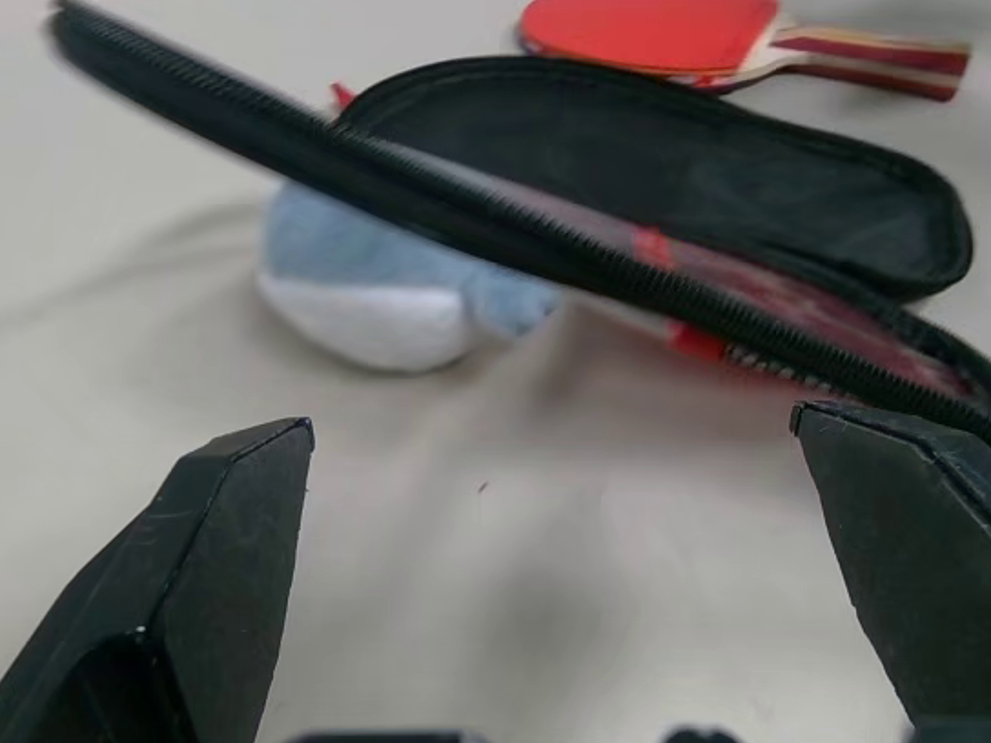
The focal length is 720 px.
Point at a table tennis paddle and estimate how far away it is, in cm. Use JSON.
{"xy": [713, 44], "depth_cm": 37.1}
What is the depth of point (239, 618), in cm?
7.4
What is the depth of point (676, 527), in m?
0.167
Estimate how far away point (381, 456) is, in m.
0.183
